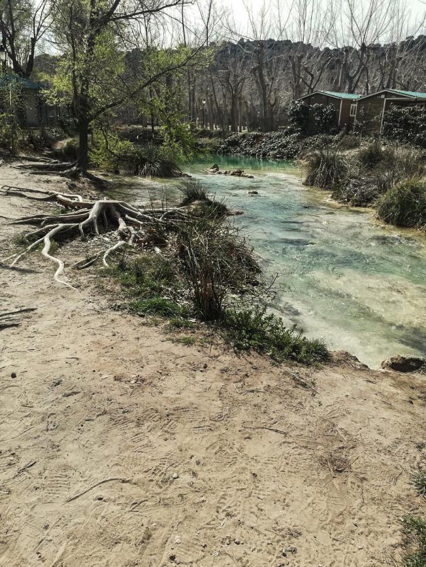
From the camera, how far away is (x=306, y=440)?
10.6 ft

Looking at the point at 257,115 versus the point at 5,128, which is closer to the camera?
the point at 5,128

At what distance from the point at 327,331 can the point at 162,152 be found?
11034mm

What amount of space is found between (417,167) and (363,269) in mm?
6686

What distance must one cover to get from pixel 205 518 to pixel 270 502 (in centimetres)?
45

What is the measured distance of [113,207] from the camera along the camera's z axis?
28.2 feet

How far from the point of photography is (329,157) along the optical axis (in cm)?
1559

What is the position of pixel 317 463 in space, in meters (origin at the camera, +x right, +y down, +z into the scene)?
(0.76, 1.31, 3.01)

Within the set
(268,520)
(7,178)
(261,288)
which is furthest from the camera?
(7,178)

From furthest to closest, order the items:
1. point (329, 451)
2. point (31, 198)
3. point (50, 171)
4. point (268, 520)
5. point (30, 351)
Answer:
1. point (50, 171)
2. point (31, 198)
3. point (30, 351)
4. point (329, 451)
5. point (268, 520)

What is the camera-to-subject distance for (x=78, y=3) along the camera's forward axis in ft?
39.2

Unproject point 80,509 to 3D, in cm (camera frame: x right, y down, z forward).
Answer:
(-78, 133, 243)

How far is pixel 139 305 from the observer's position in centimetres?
507

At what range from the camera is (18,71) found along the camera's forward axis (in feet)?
70.7

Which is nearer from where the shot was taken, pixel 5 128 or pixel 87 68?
pixel 87 68

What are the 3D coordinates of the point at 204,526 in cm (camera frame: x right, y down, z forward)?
(-5, 143, 243)

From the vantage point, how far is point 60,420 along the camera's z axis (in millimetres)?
3086

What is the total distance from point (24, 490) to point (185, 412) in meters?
1.27

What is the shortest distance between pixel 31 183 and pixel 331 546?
37.3ft

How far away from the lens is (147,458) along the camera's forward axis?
2.84m

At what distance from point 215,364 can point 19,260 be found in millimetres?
3736

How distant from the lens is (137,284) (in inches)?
225
